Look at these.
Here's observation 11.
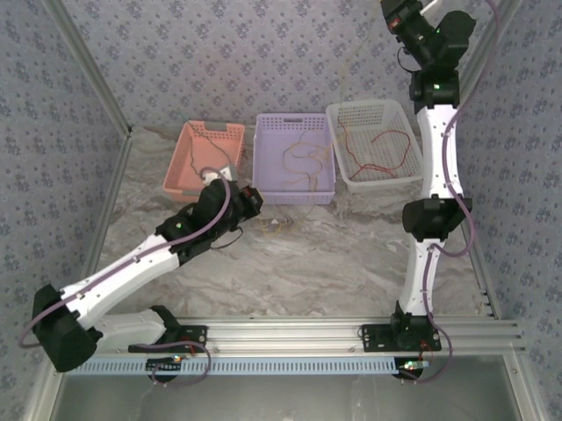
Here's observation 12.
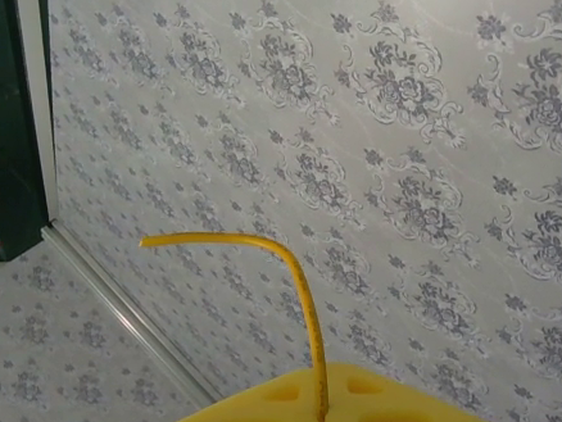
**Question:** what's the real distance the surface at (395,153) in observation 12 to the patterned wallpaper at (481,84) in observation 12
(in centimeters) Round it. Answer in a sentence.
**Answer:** I'd say 7 cm.

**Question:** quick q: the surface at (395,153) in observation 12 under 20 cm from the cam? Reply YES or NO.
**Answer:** NO

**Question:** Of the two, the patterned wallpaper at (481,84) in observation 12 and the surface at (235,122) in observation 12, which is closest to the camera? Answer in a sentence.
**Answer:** The patterned wallpaper at (481,84) in observation 12 is nearer.

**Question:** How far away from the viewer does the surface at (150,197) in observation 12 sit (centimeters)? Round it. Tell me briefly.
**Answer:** 59 cm, roughly.

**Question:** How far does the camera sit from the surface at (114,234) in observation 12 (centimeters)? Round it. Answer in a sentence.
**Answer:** I'd say 75 cm.

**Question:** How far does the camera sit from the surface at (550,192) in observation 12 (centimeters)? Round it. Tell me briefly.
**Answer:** Depth: 25 cm.

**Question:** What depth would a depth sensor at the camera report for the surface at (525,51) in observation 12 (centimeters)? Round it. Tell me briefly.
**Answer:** 22 cm.

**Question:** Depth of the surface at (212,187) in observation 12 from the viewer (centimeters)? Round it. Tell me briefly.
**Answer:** 48 cm or so.

